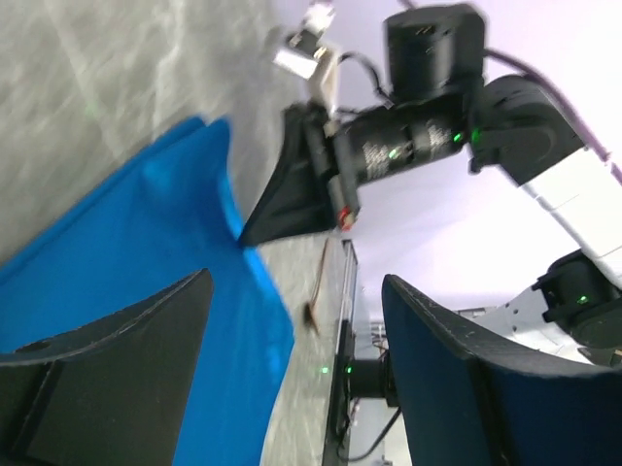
estimated depth of point <320, 295> (mm):
564
point <144, 117> z distance from camera (mm):
234
farther from viewpoint point <264, 93> vs point <583, 182>:
point <264, 93>
closer one (point <206, 296>, point <501, 26>):
point <206, 296>
distance camera to point <339, 414> (mm):
558
est. distance point <583, 182> to point <339, 414> (mm):
434
